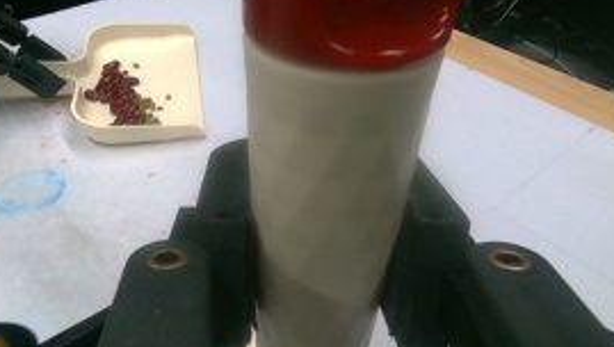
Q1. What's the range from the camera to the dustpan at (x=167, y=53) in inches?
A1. 19.2

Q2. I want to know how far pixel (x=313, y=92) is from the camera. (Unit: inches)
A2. 2.4

